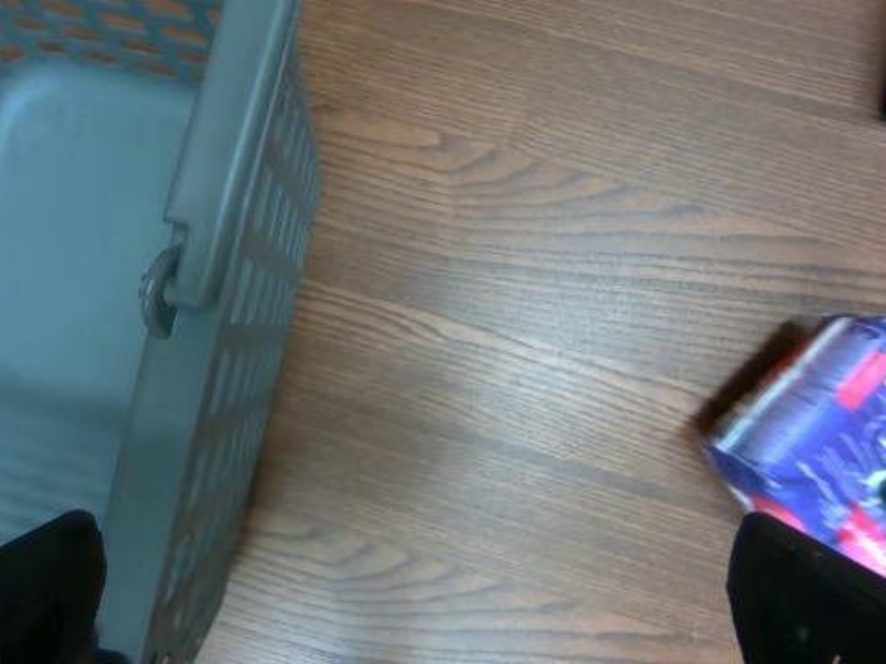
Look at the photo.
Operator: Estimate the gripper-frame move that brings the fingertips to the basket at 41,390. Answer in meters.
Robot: 0.25 m to the left; 0.14 m down; 0.28 m forward
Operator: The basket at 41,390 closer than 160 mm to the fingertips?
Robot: no
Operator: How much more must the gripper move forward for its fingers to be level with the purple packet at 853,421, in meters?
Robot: 0.21 m
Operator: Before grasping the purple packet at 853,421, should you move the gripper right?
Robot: yes
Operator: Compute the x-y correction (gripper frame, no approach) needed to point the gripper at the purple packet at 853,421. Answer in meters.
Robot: 0.25 m to the right; 0.12 m down
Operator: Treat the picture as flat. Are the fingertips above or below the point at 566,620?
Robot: above
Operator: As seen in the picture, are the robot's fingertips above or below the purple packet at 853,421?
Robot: below
